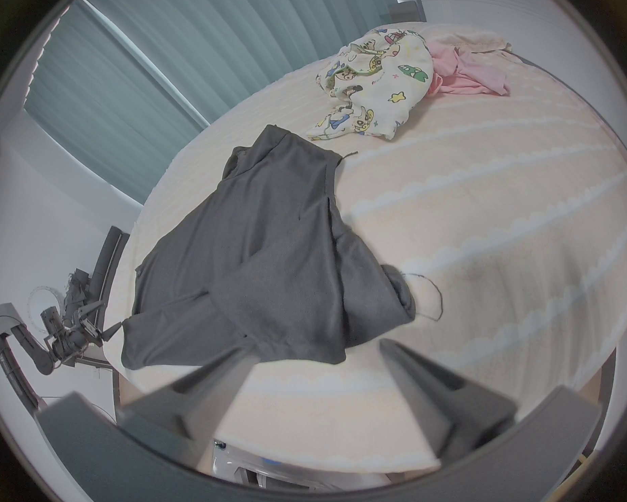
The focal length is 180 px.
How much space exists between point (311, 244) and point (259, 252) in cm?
6.2

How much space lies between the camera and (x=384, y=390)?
10.3cm

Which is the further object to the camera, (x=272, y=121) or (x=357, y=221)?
(x=272, y=121)

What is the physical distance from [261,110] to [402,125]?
0.557 m

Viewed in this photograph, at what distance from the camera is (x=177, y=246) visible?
319 millimetres

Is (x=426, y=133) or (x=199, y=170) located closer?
(x=426, y=133)

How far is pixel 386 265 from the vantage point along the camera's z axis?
5.60 inches

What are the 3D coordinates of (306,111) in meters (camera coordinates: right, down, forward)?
(-0.017, -0.323, 0.345)

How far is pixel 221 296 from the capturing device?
18.5 cm

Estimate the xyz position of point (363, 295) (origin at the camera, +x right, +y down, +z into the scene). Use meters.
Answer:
(0.038, 0.034, 0.129)

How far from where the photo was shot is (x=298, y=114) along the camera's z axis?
353 millimetres

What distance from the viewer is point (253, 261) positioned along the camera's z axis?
0.188 metres

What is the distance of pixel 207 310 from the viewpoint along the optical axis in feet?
0.666

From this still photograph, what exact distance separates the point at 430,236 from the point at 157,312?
1.472 ft

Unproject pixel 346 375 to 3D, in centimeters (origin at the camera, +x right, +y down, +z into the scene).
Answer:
(2.6, 9.7, 11.8)

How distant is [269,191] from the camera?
0.794 ft

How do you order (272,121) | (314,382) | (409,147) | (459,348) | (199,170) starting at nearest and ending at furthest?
(459,348), (314,382), (409,147), (272,121), (199,170)

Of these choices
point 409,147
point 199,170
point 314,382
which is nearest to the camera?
point 314,382

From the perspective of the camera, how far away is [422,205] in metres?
0.152

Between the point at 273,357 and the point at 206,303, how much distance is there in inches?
5.22

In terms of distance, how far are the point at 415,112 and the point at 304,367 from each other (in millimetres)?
364

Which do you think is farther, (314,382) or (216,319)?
(216,319)

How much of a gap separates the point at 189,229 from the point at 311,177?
0.924 ft
